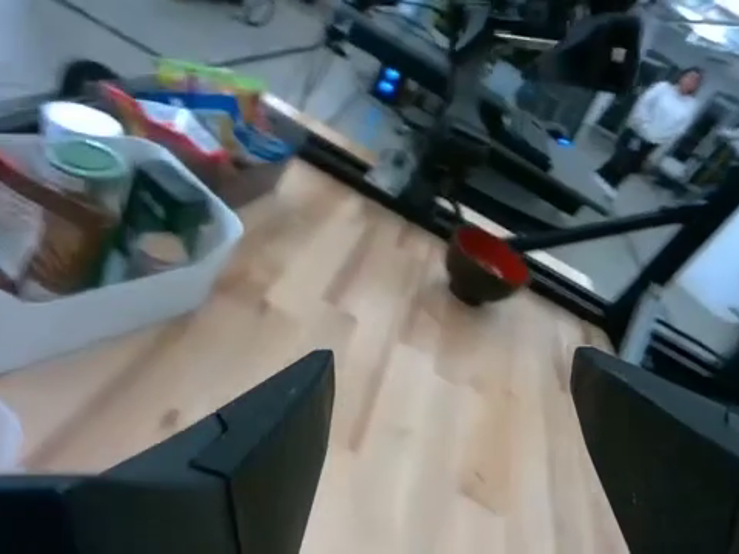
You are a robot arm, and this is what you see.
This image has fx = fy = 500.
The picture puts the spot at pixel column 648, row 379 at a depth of 84 mm.
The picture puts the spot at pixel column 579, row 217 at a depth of 1167 mm.
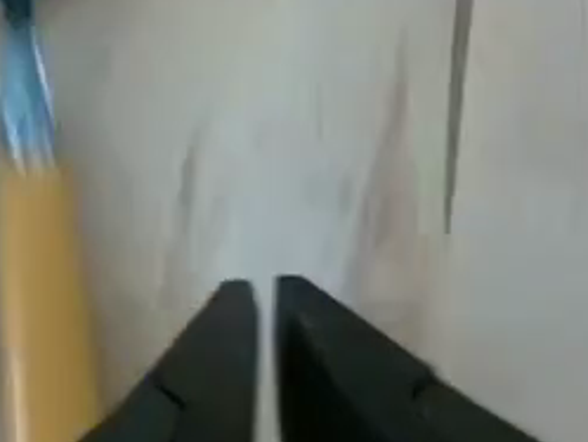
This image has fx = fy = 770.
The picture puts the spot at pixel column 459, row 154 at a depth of 165 mm.
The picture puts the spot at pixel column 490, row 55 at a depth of 168 mm.
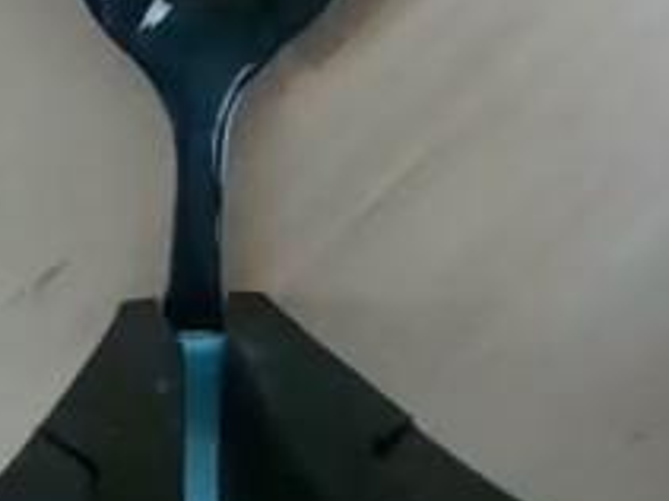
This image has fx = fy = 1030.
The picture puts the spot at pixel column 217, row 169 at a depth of 101 mm.
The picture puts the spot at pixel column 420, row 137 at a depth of 110 mm.
